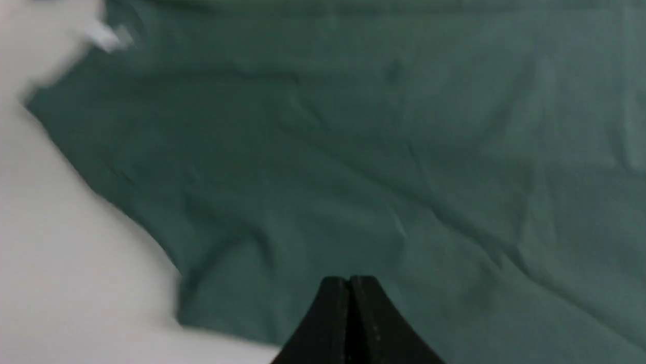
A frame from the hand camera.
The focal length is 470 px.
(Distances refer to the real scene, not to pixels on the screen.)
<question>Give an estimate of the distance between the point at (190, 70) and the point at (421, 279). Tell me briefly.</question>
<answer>Best guess: 0.309 metres.</answer>
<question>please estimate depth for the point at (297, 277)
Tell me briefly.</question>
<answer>Close to 0.342 metres.</answer>
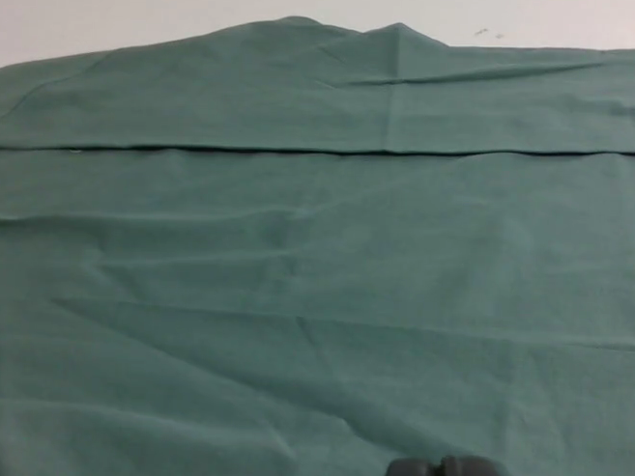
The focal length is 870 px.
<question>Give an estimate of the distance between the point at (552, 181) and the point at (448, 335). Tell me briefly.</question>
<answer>Best guess: 0.144 metres.</answer>
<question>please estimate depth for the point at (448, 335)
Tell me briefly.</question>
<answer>Close to 0.364 metres.</answer>
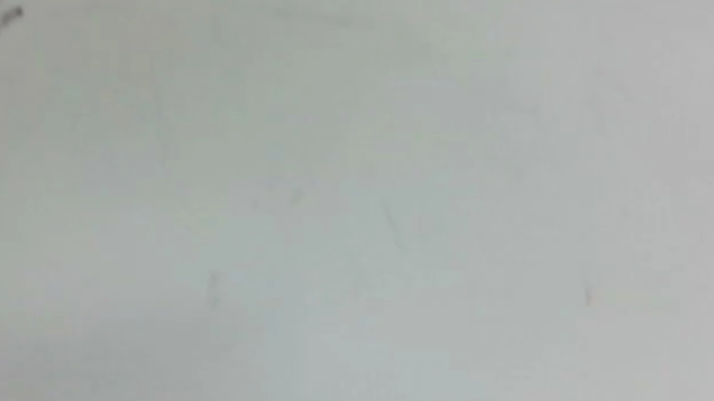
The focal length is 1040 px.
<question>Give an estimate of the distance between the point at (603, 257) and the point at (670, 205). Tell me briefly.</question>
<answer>Best guess: 0.016 metres.</answer>
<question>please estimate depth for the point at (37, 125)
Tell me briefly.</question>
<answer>Close to 0.208 metres.</answer>
